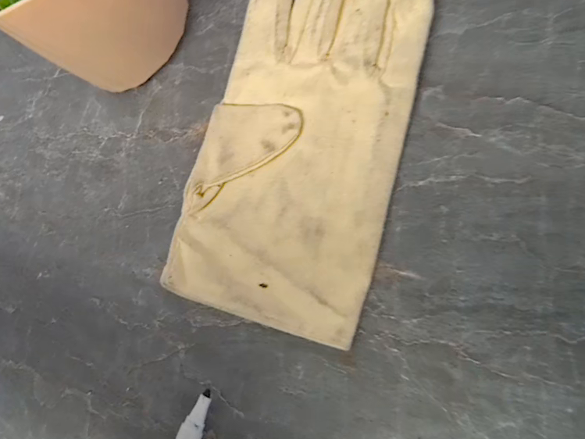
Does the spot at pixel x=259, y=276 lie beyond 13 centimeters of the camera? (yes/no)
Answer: Yes.
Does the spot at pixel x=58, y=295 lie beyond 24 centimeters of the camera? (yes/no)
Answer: Yes.
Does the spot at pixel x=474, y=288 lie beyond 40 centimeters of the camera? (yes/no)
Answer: No.
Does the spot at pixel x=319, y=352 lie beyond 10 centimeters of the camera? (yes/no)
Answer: Yes.
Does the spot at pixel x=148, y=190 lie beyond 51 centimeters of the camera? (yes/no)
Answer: No.
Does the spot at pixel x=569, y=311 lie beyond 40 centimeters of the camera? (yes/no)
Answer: No.
